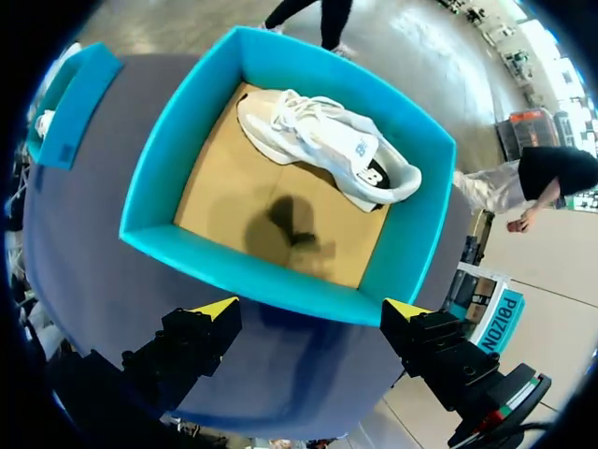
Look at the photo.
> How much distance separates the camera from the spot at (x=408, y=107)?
21.2 centimetres
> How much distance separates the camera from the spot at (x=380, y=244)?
34.5 centimetres
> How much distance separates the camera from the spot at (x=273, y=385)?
34.6 centimetres
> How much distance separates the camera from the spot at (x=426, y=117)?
21.3 centimetres
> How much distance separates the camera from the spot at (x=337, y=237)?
33.8 centimetres
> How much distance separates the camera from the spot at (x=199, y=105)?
19.1 centimetres
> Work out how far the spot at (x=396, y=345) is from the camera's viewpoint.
8.7 centimetres
